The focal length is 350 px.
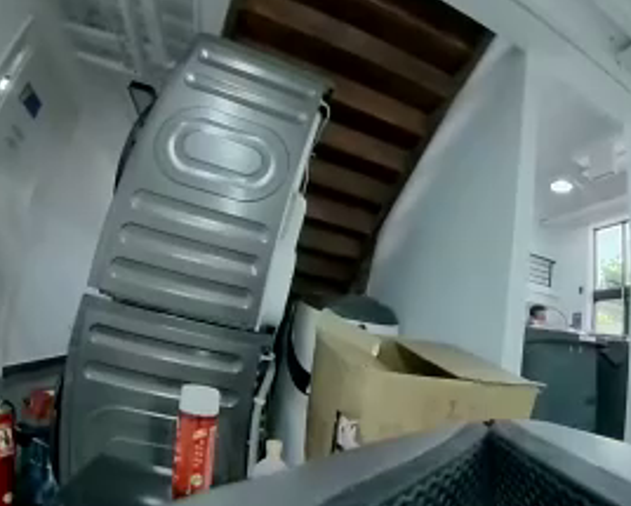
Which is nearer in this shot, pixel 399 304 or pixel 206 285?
pixel 206 285

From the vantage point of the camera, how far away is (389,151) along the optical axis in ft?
7.086

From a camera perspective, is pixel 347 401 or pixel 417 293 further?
pixel 417 293

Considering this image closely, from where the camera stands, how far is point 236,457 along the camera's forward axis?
0.973 m

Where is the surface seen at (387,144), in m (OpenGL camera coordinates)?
(0.414, 0.679, -2.165)

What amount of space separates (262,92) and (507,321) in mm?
1152

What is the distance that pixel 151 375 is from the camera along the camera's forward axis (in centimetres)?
97.9

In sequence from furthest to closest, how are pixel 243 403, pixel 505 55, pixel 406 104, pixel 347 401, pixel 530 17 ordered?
pixel 406 104, pixel 505 55, pixel 530 17, pixel 243 403, pixel 347 401

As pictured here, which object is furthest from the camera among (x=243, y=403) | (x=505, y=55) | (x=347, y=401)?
(x=505, y=55)

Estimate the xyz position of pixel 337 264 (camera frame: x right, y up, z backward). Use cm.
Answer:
(17.0, -9.2, -288.0)

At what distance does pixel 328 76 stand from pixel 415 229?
105.5 cm

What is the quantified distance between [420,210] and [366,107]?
0.739 meters

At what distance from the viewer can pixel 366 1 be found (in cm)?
154.3

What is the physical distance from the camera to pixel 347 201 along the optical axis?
2.533m

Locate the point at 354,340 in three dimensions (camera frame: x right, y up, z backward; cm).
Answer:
(12.9, -31.6, -130.0)

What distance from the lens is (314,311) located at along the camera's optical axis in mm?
1774

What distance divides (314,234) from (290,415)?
1398 millimetres

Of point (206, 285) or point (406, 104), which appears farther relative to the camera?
point (406, 104)

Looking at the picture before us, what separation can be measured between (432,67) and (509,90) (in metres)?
0.489

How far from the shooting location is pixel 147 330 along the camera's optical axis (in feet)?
3.276

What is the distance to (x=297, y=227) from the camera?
1286mm

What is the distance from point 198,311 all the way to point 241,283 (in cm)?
13.7

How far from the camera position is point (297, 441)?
1521 mm
